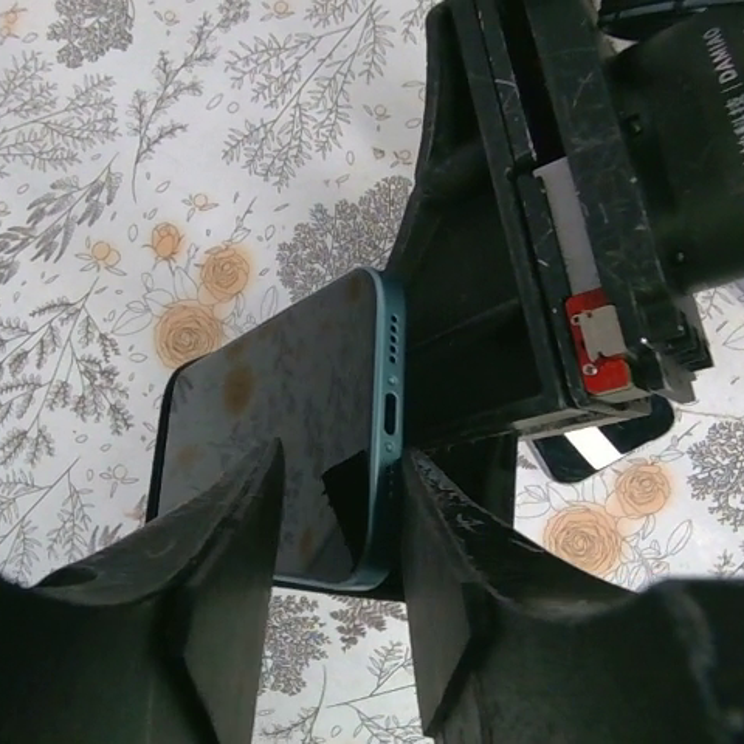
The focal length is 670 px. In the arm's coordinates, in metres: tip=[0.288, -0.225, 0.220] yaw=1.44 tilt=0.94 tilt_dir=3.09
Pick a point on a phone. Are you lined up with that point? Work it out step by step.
Phone: at (276, 388)
Going straight down, the gripper lands at: (376, 438)
Gap right in the picture: about -0.018 m
Gap up in the picture: about 0.018 m
Picture right, in the arm's axes = (cos(yaw), sin(yaw)) = (cos(1.44), sin(1.44)) = (0.130, 0.991)
Picture up, in the arm's axes = (-sin(yaw), cos(yaw)) = (-0.991, 0.130)
Move = gap right * picture right + gap up * picture up = -0.018 * (0.130, 0.991) + 0.018 * (-0.991, 0.130) = (-0.020, -0.015) m
Goal = tip + move = (0.288, -0.225) + (-0.020, -0.015) = (0.268, -0.240) m
Distance to move = sqrt((-0.020)^2 + (-0.015)^2) = 0.025 m
Lined up (within 0.02 m)? 0.025 >= 0.02, so no
